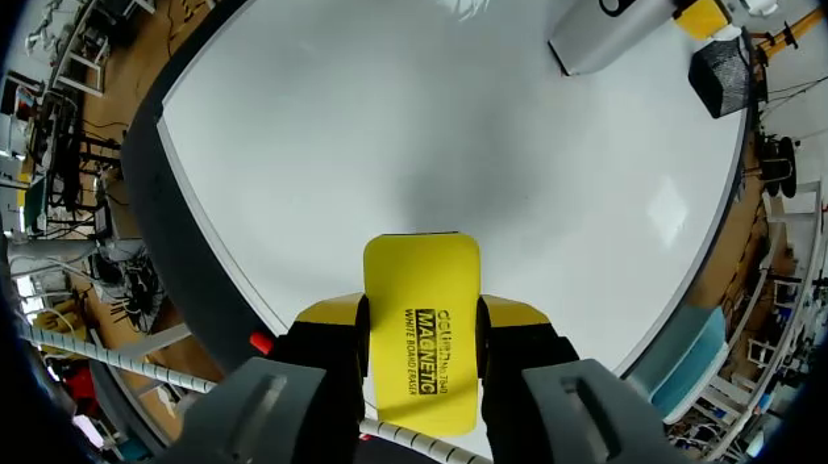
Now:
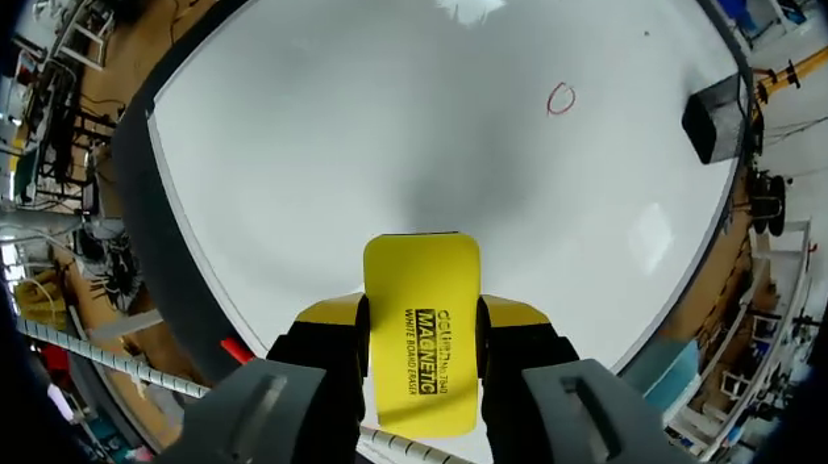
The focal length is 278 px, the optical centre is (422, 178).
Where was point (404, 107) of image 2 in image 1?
[406, 97]
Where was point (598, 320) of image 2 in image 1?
[616, 300]
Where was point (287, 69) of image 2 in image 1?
[285, 69]
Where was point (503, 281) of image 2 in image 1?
[519, 266]
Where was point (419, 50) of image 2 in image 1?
[416, 41]
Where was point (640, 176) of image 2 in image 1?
[646, 152]
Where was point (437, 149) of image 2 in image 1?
[442, 136]
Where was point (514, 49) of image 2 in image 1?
[510, 33]
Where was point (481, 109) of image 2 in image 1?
[482, 94]
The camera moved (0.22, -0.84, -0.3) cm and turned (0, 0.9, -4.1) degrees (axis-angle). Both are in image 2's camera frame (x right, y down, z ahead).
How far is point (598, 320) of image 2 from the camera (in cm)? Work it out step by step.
Same point in image 1: (616, 300)
Lens distortion: too large to triangulate
Depth by eye ≈ 19.5 cm
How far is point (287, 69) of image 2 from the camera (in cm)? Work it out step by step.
Same point in image 1: (285, 69)
Lens distortion: too large to triangulate
Depth by eye ≈ 22.0 cm
